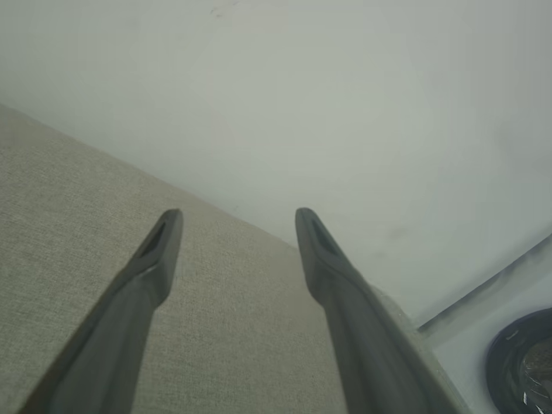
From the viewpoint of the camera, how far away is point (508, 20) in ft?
1.984

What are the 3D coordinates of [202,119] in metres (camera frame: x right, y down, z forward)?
(-0.148, -0.175, 0.554)

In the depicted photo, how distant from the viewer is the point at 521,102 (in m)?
0.731

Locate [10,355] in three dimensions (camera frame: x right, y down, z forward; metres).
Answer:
(-0.163, 0.093, 0.157)

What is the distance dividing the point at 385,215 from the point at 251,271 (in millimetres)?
550

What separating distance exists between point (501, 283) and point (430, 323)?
0.300 m

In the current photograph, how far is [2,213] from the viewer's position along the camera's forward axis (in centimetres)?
21.5

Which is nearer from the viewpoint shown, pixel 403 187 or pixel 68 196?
pixel 68 196

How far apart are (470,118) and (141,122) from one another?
758 mm

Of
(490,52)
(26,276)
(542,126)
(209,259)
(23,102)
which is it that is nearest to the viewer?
(26,276)

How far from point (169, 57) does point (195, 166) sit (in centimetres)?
21.9

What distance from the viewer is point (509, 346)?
0.971 metres

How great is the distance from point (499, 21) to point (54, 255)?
870 millimetres

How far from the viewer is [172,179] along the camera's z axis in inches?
23.82

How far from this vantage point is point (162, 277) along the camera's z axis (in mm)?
79

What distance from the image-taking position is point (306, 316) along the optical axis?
0.398 metres

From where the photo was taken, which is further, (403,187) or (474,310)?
(474,310)

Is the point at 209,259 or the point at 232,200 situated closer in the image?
the point at 209,259

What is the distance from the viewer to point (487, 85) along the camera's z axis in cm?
68.0

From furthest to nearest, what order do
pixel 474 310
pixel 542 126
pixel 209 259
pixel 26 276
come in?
pixel 474 310 → pixel 542 126 → pixel 209 259 → pixel 26 276

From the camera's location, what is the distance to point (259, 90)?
1.811 feet

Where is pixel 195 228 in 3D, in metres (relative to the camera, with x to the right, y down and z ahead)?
(-0.111, 0.030, 0.385)

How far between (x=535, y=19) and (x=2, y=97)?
1082 millimetres
